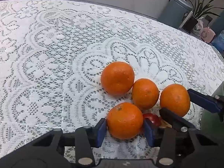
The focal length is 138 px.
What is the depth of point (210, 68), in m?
0.396
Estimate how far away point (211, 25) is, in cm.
187.2
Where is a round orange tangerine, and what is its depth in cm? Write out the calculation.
Position in the image: (125, 121)
Opposite edges: (117, 104), (133, 137)
Span in pixels = sqrt((133 - 117)^2 + (137 - 104)^2) = 37 px
Actual span ≈ 4.2 cm
Distance = focal length * actual span / span in pixels = 138 * 4.2 / 37 = 15.7 cm
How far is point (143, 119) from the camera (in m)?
0.157
